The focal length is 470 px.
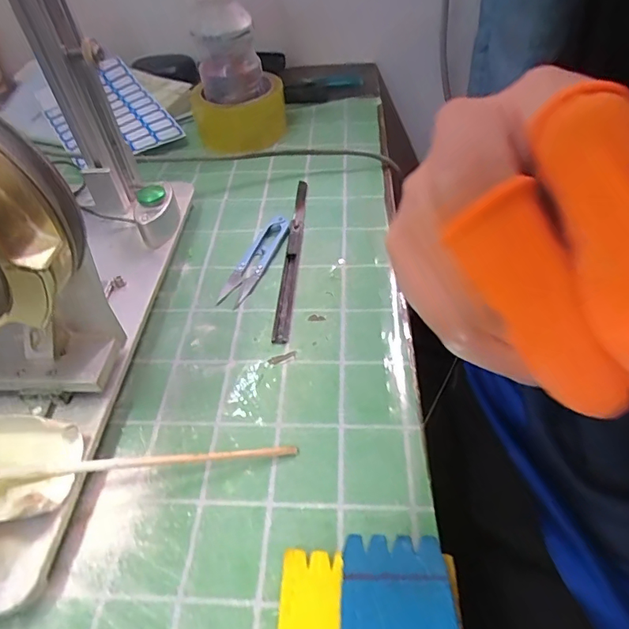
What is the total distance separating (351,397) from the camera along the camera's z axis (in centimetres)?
30.0

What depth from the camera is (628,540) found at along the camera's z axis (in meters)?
0.259

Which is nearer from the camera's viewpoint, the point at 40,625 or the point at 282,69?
the point at 40,625

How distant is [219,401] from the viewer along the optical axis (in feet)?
1.003

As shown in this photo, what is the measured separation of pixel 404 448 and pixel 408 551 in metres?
0.067

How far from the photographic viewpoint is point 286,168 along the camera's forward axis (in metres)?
0.475

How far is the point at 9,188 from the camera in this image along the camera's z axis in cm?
18.9

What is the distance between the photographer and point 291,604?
0.708 ft

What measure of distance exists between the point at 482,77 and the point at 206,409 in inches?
21.60

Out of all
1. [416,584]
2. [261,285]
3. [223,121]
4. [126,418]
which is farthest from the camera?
[223,121]

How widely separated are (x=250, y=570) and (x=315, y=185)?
0.336 meters

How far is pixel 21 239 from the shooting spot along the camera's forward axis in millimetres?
199

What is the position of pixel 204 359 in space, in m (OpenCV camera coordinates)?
(-0.076, 0.032, 0.329)

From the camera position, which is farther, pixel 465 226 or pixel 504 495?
pixel 504 495

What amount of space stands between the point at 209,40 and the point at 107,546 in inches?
16.06

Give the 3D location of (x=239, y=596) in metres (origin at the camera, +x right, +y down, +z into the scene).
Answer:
(-0.036, 0.136, 0.229)

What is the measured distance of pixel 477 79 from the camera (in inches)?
23.94

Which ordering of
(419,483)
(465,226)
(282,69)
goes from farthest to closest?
(282,69) > (419,483) > (465,226)

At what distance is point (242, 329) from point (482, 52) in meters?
0.490

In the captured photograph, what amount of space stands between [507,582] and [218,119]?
459mm

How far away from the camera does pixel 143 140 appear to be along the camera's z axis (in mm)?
514

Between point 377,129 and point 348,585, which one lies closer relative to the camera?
point 348,585

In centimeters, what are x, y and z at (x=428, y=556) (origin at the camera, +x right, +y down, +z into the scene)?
(5.2, 11.0, 21.5)
